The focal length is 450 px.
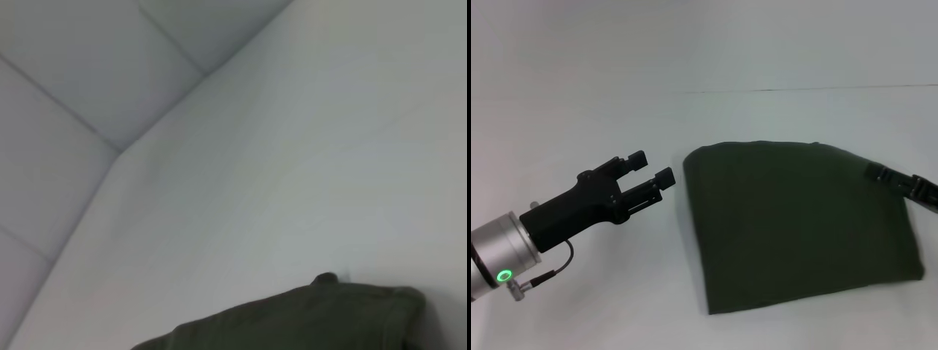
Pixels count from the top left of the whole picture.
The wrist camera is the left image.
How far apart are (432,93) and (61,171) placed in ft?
3.199

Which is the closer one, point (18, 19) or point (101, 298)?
point (101, 298)

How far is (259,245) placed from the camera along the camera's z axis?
416 mm

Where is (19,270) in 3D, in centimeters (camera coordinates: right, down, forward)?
(-45.3, 20.3, 96.9)

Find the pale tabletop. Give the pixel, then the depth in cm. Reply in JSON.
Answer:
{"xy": [294, 147], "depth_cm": 49.3}

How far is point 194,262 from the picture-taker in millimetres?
496

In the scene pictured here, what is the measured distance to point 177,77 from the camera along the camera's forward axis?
41.95 inches

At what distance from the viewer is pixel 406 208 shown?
0.306 m

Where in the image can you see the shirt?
(308, 325)

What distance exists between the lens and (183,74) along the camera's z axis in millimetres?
1056

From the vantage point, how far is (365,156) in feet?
1.251

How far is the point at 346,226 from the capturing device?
0.340 meters

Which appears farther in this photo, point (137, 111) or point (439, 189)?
point (137, 111)

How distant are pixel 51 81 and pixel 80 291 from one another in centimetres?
63.0

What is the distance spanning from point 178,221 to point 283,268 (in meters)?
0.275

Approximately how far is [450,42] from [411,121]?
9.4 centimetres

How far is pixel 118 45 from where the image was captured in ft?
3.413

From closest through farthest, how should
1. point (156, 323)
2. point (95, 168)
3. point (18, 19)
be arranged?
point (156, 323), point (18, 19), point (95, 168)

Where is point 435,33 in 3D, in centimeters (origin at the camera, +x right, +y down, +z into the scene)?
(18.9, -13.3, 42.7)
